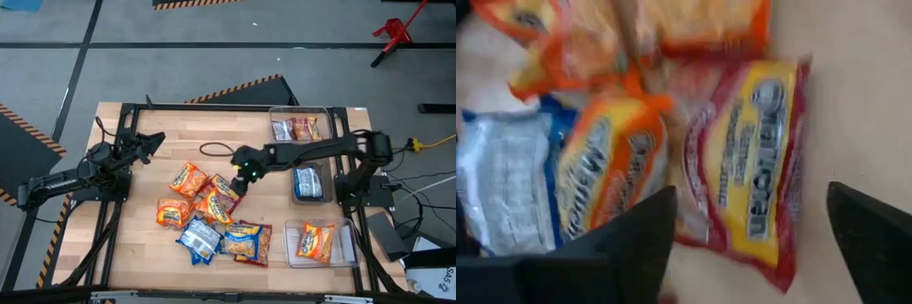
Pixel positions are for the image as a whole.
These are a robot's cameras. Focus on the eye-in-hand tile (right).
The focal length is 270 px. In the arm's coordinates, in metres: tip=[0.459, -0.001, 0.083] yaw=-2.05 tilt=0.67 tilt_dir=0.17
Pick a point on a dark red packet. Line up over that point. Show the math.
Dark red packet: pixel (746, 165)
Where the gripper would land: (784, 199)
Gap right in the image ~ -0.019 m
Gap up in the image ~ 0.019 m
Image right, in the arm's axes = (cos(yaw), sin(yaw)) = (cos(-2.05), sin(-2.05)) = (-0.461, -0.887)
Image up, in the arm's axes = (-sin(yaw), cos(yaw)) = (0.887, -0.461)
Move = gap right * image right + gap up * image up = -0.019 * (-0.461, -0.887) + 0.019 * (0.887, -0.461) = (0.026, 0.008) m
Goal = tip + move = (0.459, -0.001) + (0.026, 0.008) = (0.485, 0.007) m
Length of the move = sqrt(0.026**2 + 0.008**2) = 0.027 m
Lined up before moving (within 0.02 m)? 0.027 >= 0.02, so no
